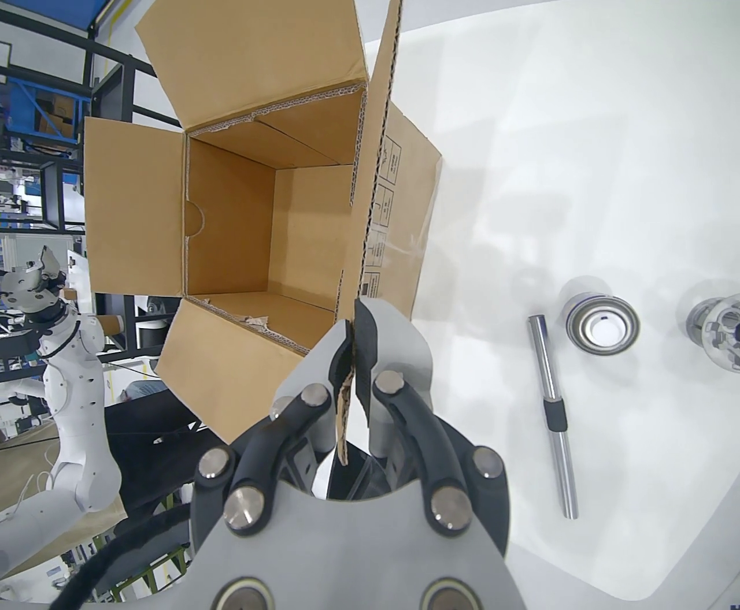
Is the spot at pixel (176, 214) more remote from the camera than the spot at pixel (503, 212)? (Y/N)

Y

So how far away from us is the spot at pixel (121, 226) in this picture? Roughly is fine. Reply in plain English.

The depth is 35 centimetres.

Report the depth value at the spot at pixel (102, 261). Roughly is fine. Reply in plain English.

Roughly 35 centimetres.

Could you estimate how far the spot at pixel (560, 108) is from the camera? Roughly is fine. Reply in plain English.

Roughly 25 centimetres from the viewpoint.

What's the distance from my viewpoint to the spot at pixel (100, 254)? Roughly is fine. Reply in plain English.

That's 35 centimetres.

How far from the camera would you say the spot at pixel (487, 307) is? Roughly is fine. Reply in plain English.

Depth: 32 centimetres.

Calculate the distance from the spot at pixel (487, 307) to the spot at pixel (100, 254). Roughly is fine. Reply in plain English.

Looks like 49 centimetres.

